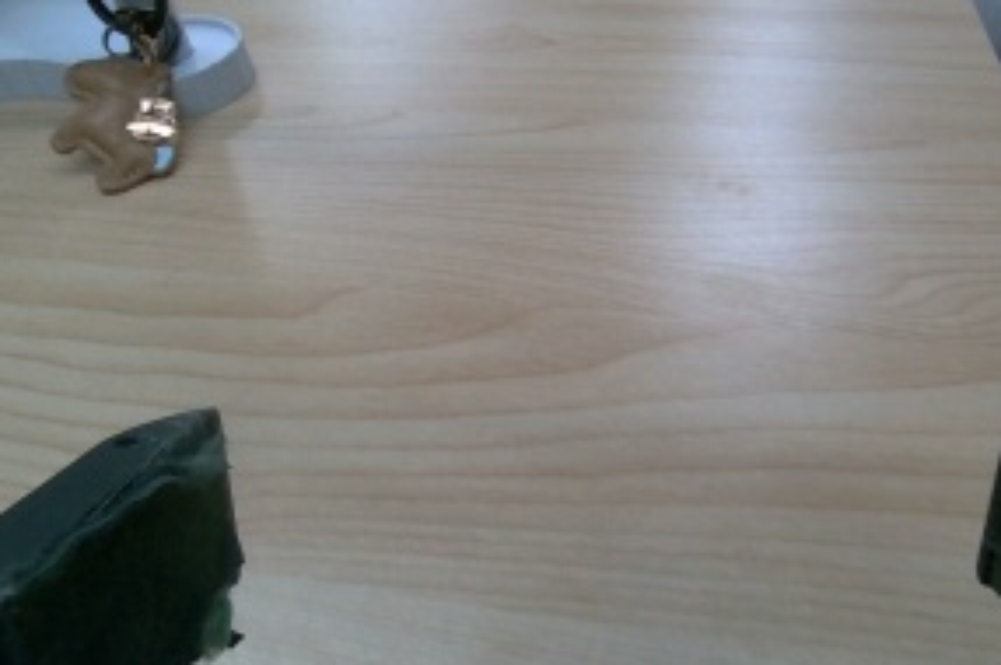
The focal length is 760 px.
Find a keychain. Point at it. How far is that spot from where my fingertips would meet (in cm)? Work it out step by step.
Where the fingertips would meet: pixel (604, 435), depth ≈ 11.2 cm
Keychain: pixel (120, 127), depth ≈ 25.4 cm
Forward = object depth − fingertip depth = 25.4 − 11.2 = 14.2 cm
Right of the fingertips ≈ -15.1 cm
Down from the fingertips ≈ -9.5 cm
Distance = √(forward² + right² + down²) = √(14.2² + (-15.1)² + (-9.5)²) = 22.8 cm
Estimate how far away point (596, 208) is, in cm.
23.2
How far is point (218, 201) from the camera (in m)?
0.244
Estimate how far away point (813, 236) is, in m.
0.219
